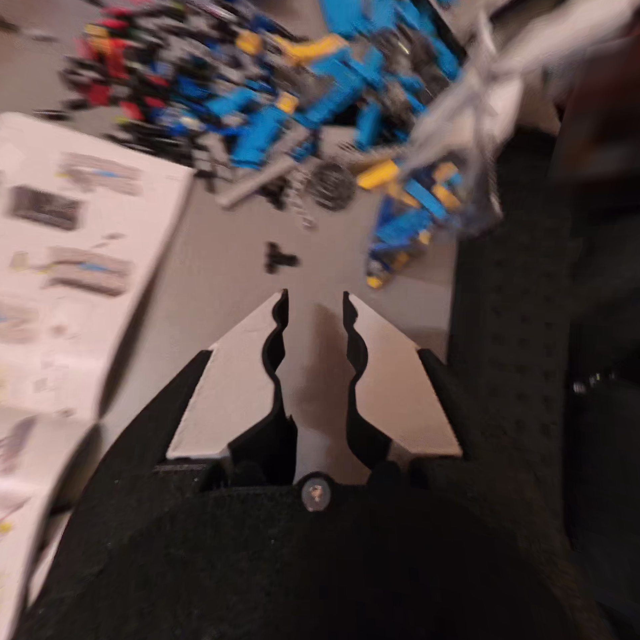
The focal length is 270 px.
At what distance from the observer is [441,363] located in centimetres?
8.8

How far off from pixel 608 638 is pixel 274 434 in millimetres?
65

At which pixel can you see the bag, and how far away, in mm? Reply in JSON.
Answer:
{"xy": [447, 179], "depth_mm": 172}

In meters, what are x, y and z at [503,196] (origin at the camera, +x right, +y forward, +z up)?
(0.164, 0.240, 0.110)

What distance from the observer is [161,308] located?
0.614ft

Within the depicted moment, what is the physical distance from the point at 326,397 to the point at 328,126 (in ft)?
0.684

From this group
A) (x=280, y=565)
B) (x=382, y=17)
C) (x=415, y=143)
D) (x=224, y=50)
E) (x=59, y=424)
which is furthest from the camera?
(x=382, y=17)

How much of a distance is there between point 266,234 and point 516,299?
210 mm

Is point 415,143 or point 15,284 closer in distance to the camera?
point 15,284

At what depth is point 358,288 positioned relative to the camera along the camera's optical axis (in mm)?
218

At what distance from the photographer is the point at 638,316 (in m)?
0.196

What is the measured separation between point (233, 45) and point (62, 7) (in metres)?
0.131

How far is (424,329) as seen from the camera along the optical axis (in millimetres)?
223

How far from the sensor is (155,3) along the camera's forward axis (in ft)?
0.733

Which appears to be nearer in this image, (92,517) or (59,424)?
(92,517)

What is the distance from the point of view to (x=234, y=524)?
0.047 meters

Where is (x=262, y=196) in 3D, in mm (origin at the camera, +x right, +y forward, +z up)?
(-46, 216, 99)

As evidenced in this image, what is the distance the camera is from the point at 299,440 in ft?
0.621
